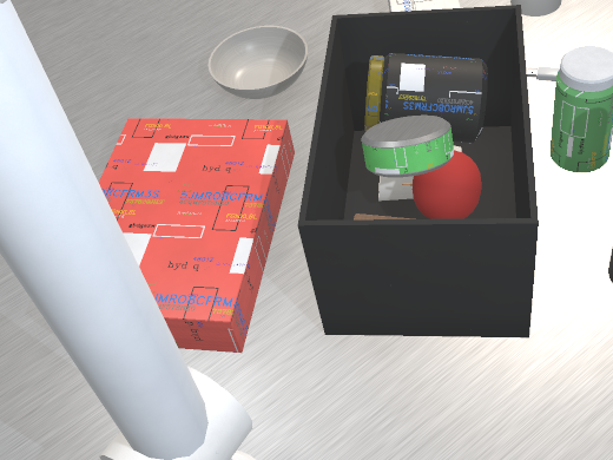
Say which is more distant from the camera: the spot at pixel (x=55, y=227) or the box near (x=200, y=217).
box near (x=200, y=217)

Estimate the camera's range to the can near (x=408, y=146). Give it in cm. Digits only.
74.5

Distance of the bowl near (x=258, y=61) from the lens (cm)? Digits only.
113.4

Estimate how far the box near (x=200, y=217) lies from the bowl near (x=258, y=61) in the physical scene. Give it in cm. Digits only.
32.9

